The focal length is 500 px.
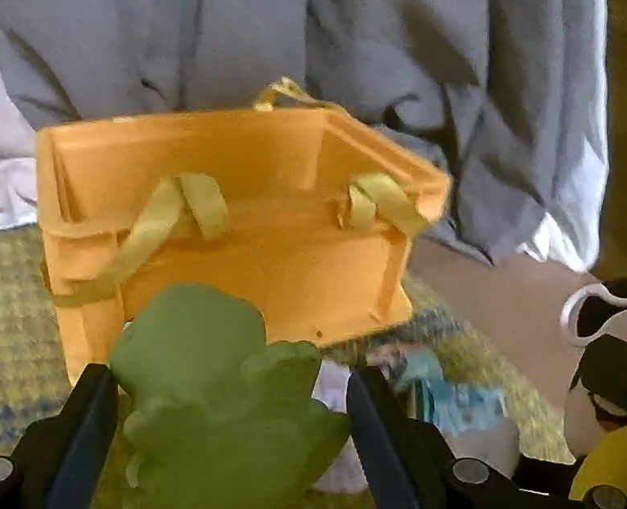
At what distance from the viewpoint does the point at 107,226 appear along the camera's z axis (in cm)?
24.8

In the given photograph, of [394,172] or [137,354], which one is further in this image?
[394,172]

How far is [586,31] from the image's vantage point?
0.445 metres

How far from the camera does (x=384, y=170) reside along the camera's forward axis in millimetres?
416

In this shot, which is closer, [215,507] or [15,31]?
[215,507]

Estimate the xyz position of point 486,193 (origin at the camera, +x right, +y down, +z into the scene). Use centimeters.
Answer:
(20.7, -7.0, 56.5)

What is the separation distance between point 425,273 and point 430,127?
0.193m

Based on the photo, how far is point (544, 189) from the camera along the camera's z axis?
0.520m

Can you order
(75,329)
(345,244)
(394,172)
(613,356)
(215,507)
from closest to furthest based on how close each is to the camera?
1. (215,507)
2. (613,356)
3. (75,329)
4. (345,244)
5. (394,172)

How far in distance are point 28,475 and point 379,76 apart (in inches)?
21.95

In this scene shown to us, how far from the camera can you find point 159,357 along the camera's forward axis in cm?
10.1

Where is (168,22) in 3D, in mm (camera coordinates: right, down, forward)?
(-132, -224, 426)

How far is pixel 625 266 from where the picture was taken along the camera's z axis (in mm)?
536

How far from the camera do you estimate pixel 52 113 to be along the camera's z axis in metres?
0.456

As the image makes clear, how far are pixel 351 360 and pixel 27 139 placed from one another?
1.355 feet

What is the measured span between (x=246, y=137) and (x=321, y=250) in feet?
0.537

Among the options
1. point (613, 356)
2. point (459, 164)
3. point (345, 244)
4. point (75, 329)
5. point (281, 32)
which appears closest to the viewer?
point (613, 356)

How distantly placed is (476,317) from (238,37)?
0.356 metres

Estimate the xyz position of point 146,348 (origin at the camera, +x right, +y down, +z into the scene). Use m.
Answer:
(-0.036, 0.021, 0.103)

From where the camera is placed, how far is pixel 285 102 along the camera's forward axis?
470mm

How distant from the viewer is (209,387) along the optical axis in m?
0.095

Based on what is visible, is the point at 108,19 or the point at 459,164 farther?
the point at 459,164

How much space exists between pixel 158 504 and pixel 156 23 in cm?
44.0
